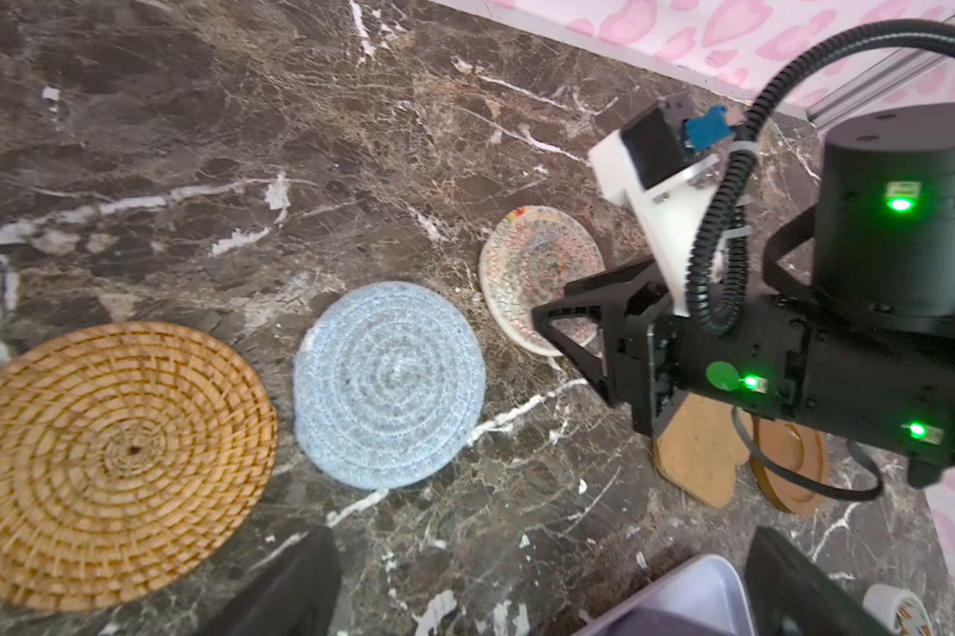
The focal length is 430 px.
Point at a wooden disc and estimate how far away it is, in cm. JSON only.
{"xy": [112, 443], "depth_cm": 17.9}
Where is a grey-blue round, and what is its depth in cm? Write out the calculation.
Position in the image: (387, 369)
Edges: (294, 388), (485, 383)
Size in pixels = √((485 − 294)² + (388 − 383)²) = 191 px
Real size ≈ 10.2 cm
Distance = focal length × real size ÷ size in pixels = 430 × 10.2 ÷ 191 = 23.0 cm
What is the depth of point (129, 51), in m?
0.22
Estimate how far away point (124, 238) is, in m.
0.20
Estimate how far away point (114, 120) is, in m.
0.21
